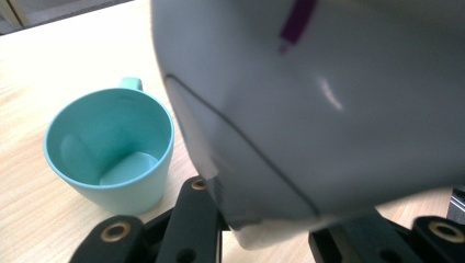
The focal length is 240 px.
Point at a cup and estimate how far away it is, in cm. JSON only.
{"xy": [110, 148], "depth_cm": 23.8}
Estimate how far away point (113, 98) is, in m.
0.199
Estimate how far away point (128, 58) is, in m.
0.353
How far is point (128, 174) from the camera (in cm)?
25.4
